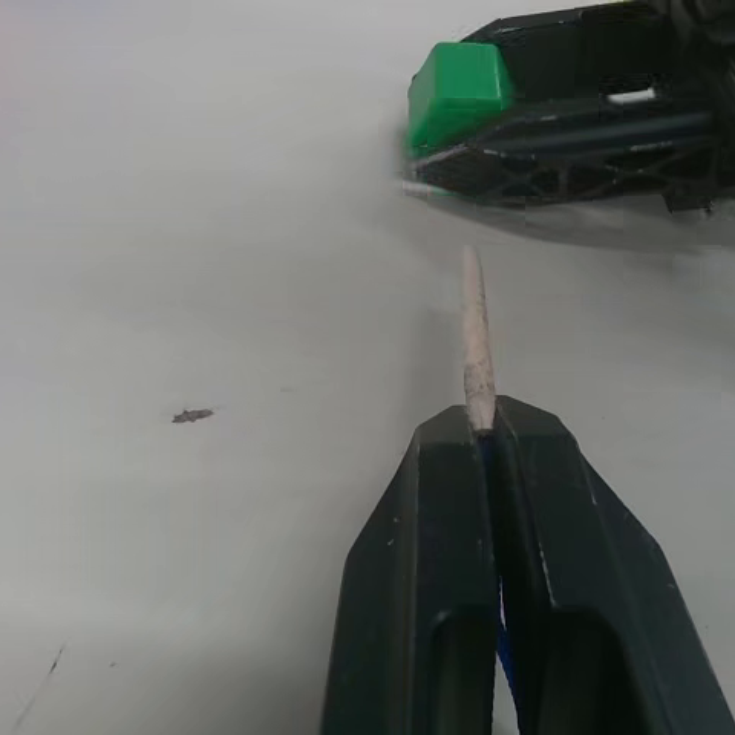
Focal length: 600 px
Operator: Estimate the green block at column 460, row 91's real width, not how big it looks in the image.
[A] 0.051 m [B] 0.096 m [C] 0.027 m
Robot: [C]
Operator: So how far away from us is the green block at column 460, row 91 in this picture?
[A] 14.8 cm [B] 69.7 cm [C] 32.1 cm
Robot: [A]
